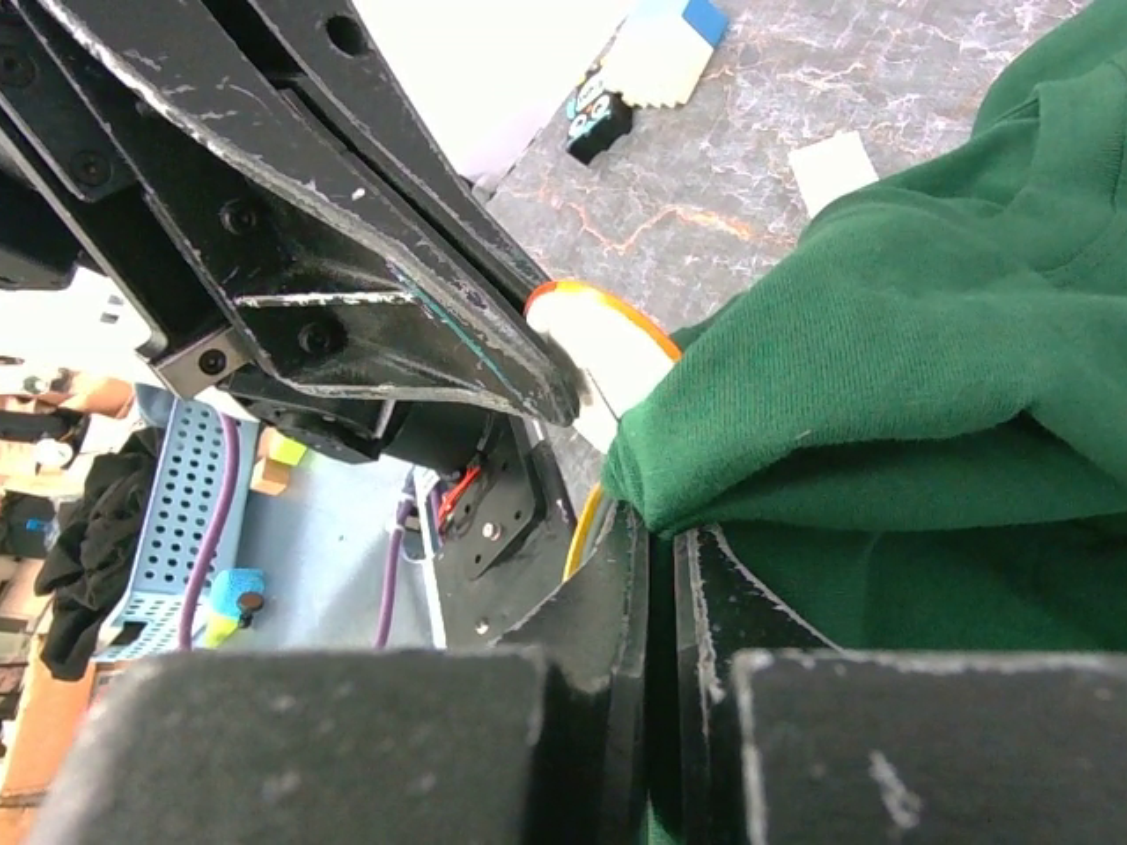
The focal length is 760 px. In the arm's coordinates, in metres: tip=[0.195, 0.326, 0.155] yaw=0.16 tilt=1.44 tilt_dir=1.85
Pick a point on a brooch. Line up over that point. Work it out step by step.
Brooch: at (610, 352)
Going straight down, the gripper lands at: (969, 638)
Error right in the image ~ 0.019 m, after correcting for the viewing angle (in raw pixels, the point is left of the landing spot)
Error up in the image ~ 0.012 m
Image right, in the arm's axes = (cos(yaw), sin(yaw)) = (cos(0.16), sin(0.16)) = (0.987, 0.159)
Image up, in the arm's axes = (-sin(yaw), cos(yaw)) = (-0.159, 0.987)
Move = error right * image right + error up * image up = 0.019 * (0.987, 0.159) + 0.012 * (-0.159, 0.987) = (0.017, 0.015) m
Target = tip + move = (0.195, 0.326) + (0.017, 0.015) = (0.212, 0.341) m
Length of the move = sqrt(0.017**2 + 0.015**2) = 0.023 m
Already lined up (within 0.02 m)? 0.023 >= 0.02, so no
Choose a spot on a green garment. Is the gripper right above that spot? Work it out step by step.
Green garment: at (1076, 317)
Going straight down, the gripper lands at: (969, 638)
Error right in the image ~ 0.072 m
Error up in the image ~ 0.037 m
Image right, in the arm's axes = (cos(yaw), sin(yaw)) = (cos(0.16), sin(0.16)) = (0.987, 0.159)
Image up, in the arm's axes = (-sin(yaw), cos(yaw)) = (-0.159, 0.987)
Move = error right * image right + error up * image up = 0.072 * (0.987, 0.159) + 0.037 * (-0.159, 0.987) = (0.065, 0.048) m
Target = tip + move = (0.195, 0.326) + (0.065, 0.048) = (0.260, 0.374) m
Length of the move = sqrt(0.065**2 + 0.048**2) = 0.081 m
Lined up (within 0.02 m)? 0.081 >= 0.02, so no
